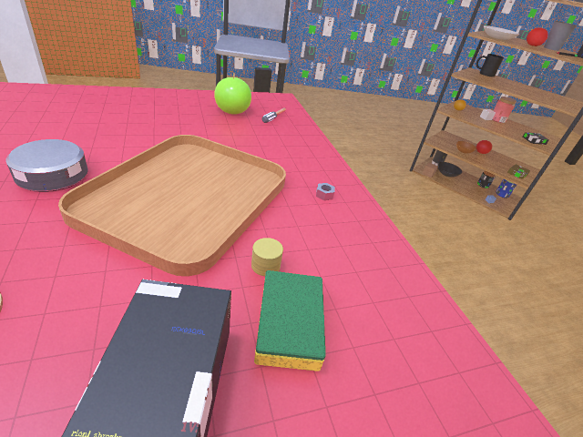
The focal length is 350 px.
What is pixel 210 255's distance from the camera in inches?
14.59

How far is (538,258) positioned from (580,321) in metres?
0.355

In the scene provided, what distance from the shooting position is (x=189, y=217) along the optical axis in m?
0.439

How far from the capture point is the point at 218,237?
1.370 feet

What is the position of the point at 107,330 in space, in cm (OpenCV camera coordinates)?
(-16.3, 10.0, 30.8)

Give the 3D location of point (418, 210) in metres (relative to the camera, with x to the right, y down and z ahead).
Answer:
(0.657, -0.040, 1.796)

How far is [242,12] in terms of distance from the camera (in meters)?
2.204

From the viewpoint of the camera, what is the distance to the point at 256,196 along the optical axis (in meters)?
0.495

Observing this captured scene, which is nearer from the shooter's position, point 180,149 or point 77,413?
point 77,413

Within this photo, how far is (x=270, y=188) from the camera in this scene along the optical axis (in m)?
0.516

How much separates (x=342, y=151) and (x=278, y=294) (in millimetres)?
1967

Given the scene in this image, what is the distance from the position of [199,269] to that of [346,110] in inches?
104.48

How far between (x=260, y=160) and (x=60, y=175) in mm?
270

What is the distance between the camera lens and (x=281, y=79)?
209.4 centimetres

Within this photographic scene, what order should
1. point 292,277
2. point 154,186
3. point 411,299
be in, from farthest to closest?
point 154,186
point 411,299
point 292,277

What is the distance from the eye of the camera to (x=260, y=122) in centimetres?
70.3

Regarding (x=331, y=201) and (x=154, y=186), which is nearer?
(x=154, y=186)
